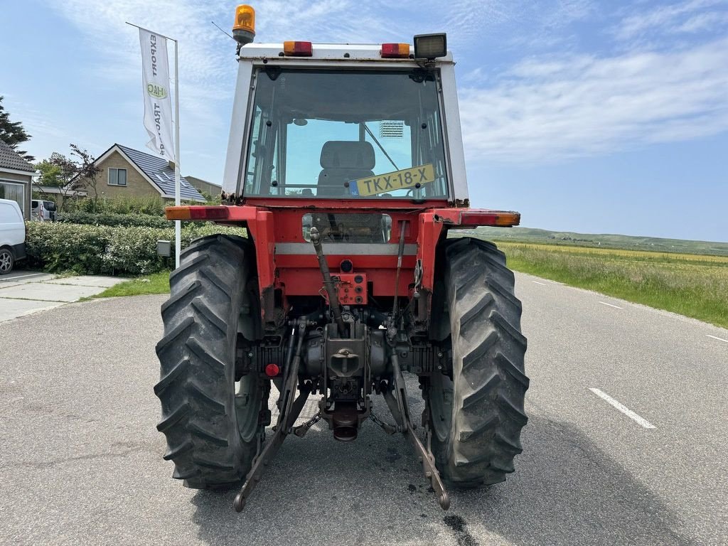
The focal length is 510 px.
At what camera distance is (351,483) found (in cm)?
331

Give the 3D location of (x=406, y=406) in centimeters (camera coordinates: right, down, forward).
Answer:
(26, 82, 312)

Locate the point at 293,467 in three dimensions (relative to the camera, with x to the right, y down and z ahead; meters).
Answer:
(-0.49, 1.34, 3.51)

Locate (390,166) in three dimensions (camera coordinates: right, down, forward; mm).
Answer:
(183, -735, 3498)

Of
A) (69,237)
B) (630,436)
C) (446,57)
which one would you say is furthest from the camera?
(69,237)

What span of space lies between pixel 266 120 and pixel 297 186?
520 mm

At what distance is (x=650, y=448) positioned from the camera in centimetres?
416

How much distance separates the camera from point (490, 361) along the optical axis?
2688 mm

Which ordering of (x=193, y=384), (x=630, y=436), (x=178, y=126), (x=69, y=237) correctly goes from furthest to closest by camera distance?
1. (x=69, y=237)
2. (x=178, y=126)
3. (x=630, y=436)
4. (x=193, y=384)

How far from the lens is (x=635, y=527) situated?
293 cm

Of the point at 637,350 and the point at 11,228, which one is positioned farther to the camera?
the point at 11,228

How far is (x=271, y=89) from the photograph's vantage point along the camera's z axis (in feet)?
11.4

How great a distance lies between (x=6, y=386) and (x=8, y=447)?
69.7 inches

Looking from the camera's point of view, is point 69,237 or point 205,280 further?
point 69,237

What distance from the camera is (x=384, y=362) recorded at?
10.9ft

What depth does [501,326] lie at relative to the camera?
8.96ft

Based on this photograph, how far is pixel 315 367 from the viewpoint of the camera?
327cm

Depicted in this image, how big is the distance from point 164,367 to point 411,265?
64.0 inches

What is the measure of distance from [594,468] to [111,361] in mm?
5526

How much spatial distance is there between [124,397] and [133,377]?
27.7 inches

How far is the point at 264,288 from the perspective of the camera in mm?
2988

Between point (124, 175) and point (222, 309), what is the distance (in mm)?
39992

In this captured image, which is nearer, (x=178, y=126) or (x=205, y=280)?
(x=205, y=280)
